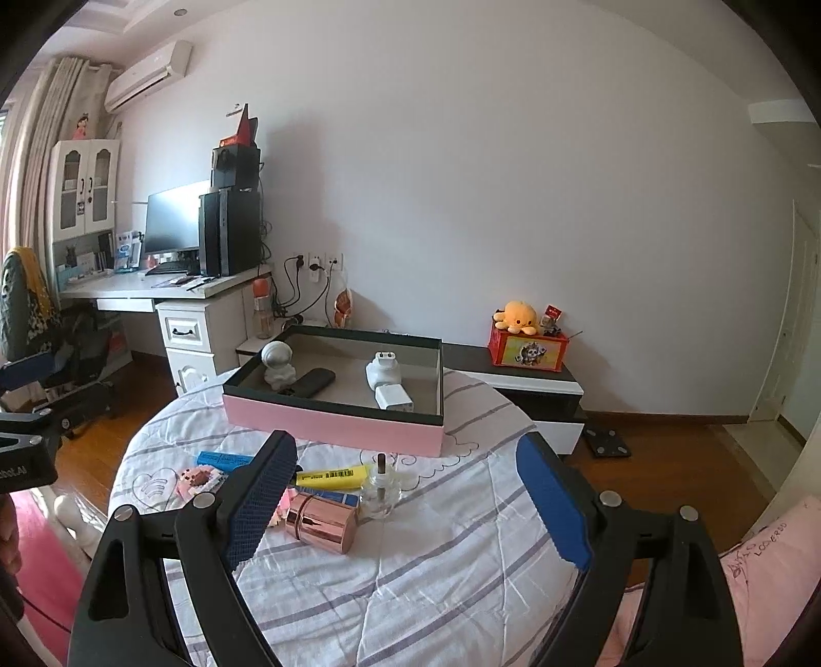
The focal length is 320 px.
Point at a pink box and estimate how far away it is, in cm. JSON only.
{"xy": [333, 420], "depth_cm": 35.3}
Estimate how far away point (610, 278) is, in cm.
132.0
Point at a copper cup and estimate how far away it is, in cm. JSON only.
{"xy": [319, 524], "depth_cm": 22.2}
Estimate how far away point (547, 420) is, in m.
1.191
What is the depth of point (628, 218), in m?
1.195
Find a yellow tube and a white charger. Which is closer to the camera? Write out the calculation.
Yellow tube: at (333, 477), depth ≈ 30.2 cm
White charger: at (392, 398), depth ≈ 42.6 cm
Depths: 30.2 < 42.6
Answer: yellow tube
